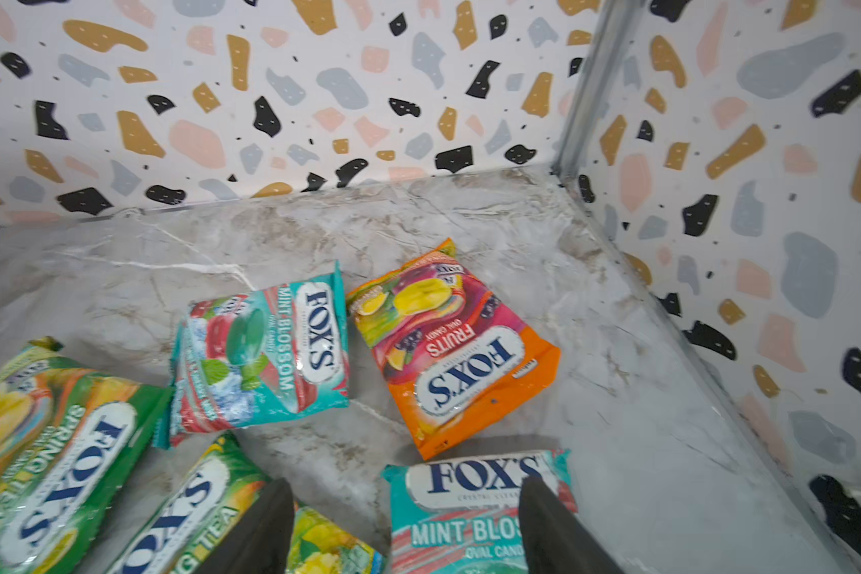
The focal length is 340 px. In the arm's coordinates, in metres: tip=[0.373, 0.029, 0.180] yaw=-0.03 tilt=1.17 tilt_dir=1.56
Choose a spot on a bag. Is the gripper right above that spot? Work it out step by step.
Bag: pixel (334, 567)
Going straight down, the gripper lands at: (409, 552)
Error right in the image ≈ -0.044 m
Error up in the image ≈ -0.005 m
Image right, in the arm's axes = (cos(yaw), sin(yaw)) = (cos(-0.03), sin(-0.03)) = (1.000, -0.030)
Image up, in the arm's axes = (-sin(yaw), cos(yaw)) = (0.030, 1.000)
Move = error right × image right + error up × image up = -0.044 × (1.000, -0.030) + (-0.005) × (0.030, 1.000) = (-0.044, -0.004) m
Target = tip + move = (0.373, 0.029) + (-0.044, -0.004) = (0.329, 0.025) m
Distance to move = √((-0.044)² + (-0.004)²) = 0.044 m
Lined up (within 0.02 m)? 0.044 ≥ 0.02, so no
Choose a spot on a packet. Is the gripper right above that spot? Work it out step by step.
Packet: pixel (465, 363)
Going straight down, the gripper lands at: (409, 552)
Error right in the image ≈ 0.047 m
Error up in the image ≈ 0.115 m
Image right, in the arm's axes = (cos(yaw), sin(yaw)) = (cos(-0.03), sin(-0.03)) = (1.000, -0.030)
Image up, in the arm's axes = (-sin(yaw), cos(yaw)) = (0.030, 1.000)
Move = error right × image right + error up × image up = 0.047 × (1.000, -0.030) + 0.115 × (0.030, 1.000) = (0.050, 0.114) m
Target = tip + move = (0.373, 0.029) + (0.050, 0.114) = (0.423, 0.143) m
Distance to move = √(0.050² + 0.114²) = 0.124 m
Lined up (within 0.02 m)? 0.124 ≥ 0.02, so no
